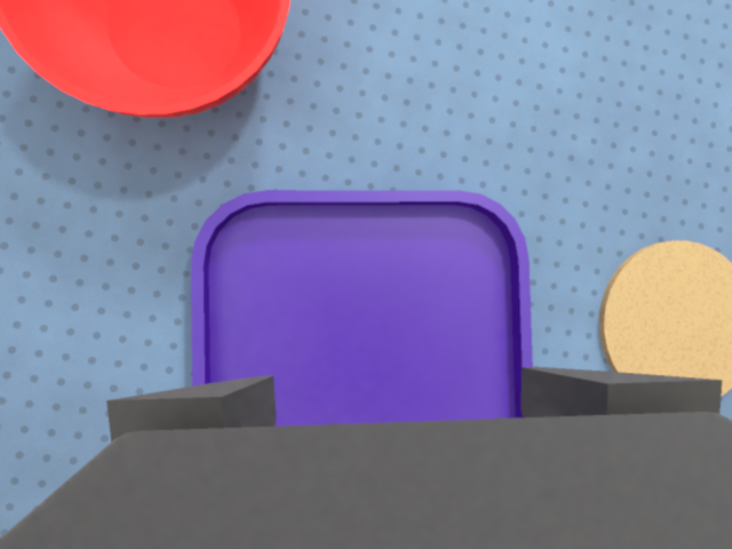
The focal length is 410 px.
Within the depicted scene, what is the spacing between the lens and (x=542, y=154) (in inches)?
8.09

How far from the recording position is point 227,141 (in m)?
0.189

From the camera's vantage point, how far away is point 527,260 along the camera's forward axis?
191mm

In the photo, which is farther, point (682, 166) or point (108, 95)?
point (682, 166)

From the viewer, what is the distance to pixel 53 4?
16.6 centimetres

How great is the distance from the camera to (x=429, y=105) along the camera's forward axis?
0.200m

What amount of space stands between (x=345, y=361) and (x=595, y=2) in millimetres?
223

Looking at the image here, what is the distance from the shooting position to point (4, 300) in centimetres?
17.6

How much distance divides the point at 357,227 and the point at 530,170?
0.303 feet

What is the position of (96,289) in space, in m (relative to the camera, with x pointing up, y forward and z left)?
(-0.007, 0.180, 0.119)

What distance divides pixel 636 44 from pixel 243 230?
223mm

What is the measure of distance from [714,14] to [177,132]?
0.934 feet

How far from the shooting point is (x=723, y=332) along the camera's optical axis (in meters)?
0.209

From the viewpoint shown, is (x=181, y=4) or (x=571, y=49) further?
(x=571, y=49)

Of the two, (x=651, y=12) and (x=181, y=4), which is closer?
(x=181, y=4)

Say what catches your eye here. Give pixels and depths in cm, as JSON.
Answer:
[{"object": "bowl", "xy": [146, 49], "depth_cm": 18.2}, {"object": "tray", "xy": [365, 304], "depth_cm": 19.0}, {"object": "coaster", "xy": [670, 313], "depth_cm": 20.6}]

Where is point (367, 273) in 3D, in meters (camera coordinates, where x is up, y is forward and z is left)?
(0.000, 0.191, -0.001)

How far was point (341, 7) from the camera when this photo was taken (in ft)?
0.644
